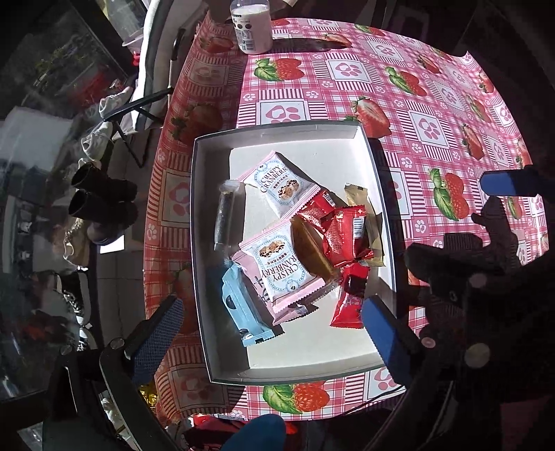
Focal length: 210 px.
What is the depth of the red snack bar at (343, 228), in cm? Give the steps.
Real size ≈ 5.1 cm
Edge pixels: (340, 208), (349, 261)
Size in the image = √((349 - 340)² + (261 - 208)²) = 54 px
Depth = focal length × real size / size in the image = 210 × 5.1 / 54 = 19.8 cm
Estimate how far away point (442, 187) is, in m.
0.239
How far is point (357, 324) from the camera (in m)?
0.210
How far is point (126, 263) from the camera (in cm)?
82.4
